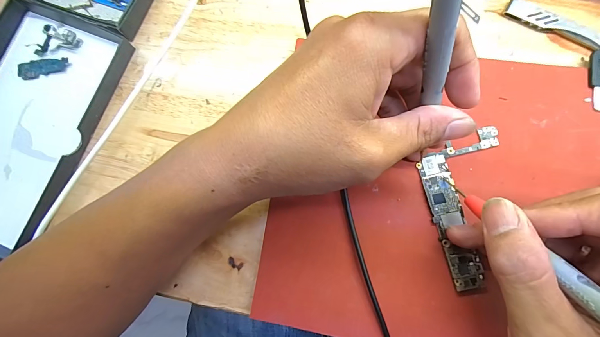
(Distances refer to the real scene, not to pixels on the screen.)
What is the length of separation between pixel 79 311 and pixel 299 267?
0.120 m

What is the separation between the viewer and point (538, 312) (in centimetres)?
12.1

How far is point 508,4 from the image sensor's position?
0.692 feet

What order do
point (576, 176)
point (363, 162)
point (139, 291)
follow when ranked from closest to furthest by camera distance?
point (363, 162) < point (139, 291) < point (576, 176)

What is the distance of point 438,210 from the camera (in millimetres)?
188

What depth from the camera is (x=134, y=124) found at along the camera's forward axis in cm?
22.3

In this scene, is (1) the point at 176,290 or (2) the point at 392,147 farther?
(1) the point at 176,290

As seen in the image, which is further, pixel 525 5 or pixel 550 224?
pixel 525 5

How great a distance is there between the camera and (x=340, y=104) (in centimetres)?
11.7

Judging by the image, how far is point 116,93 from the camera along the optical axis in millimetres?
226

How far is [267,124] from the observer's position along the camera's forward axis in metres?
0.122

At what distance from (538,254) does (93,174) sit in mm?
270

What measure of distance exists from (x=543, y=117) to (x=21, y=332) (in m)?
0.323

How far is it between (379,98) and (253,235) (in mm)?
129

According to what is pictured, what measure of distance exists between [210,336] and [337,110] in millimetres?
332

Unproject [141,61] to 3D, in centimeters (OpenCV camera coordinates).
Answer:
(-12.4, -8.3, 23.0)

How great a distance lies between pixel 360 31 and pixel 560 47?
18.7 cm

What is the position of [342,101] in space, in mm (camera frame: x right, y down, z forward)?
(17, -27, 117)

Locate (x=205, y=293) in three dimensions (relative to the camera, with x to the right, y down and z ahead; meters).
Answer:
(-0.065, 0.085, 0.202)

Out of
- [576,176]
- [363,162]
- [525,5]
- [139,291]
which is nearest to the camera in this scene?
[363,162]

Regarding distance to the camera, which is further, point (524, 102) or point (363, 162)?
point (524, 102)

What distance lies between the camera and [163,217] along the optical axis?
13.2cm

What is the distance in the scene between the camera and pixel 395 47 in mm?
115
